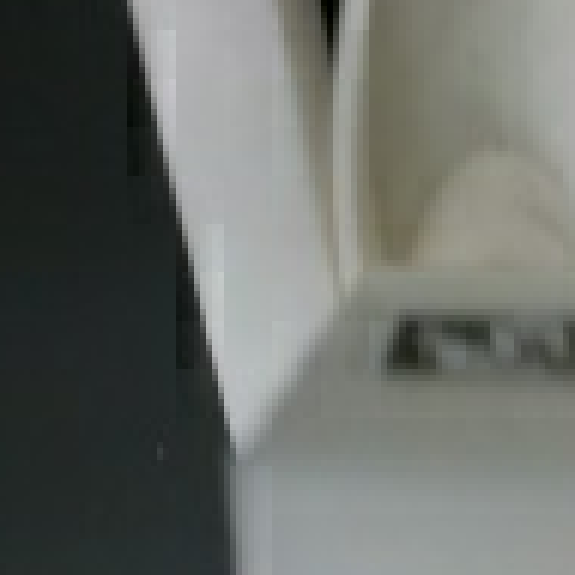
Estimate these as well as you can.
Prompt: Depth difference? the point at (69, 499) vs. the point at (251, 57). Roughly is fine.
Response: 2 inches

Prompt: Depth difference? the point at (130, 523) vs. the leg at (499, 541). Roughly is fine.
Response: 5 inches

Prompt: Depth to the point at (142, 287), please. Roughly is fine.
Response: 7 inches

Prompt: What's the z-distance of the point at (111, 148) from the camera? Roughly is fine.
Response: 7 inches

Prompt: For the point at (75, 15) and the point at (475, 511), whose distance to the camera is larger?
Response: the point at (75, 15)

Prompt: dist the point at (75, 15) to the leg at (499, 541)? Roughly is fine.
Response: 5 inches

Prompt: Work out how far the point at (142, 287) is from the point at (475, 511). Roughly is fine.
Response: 5 inches

